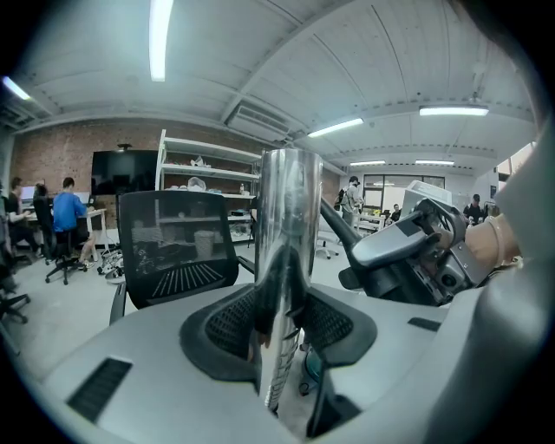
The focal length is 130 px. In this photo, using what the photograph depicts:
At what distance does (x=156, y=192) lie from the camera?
469mm

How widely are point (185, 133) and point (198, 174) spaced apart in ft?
3.399

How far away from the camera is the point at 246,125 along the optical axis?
104.99 inches

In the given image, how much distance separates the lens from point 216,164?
110.65 inches

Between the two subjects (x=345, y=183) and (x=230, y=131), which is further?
(x=345, y=183)

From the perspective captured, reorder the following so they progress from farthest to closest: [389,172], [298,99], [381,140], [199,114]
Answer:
[389,172] → [381,140] → [199,114] → [298,99]

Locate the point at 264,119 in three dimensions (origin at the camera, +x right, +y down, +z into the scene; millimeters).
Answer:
(-293, -2309, 2580)

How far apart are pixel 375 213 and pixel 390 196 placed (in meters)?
2.798

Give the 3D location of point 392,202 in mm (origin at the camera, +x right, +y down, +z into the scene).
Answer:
(5439, -824, 5017)

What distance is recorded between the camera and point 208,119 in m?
2.398

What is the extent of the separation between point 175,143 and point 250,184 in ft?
6.511

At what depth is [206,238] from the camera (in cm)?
60.1

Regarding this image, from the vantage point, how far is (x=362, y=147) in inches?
148.38

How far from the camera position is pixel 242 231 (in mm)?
3044

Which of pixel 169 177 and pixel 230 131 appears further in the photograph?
pixel 230 131

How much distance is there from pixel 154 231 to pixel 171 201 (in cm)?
15.6

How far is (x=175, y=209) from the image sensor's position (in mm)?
527

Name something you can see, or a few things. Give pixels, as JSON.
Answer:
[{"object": "wand", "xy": [289, 233]}]
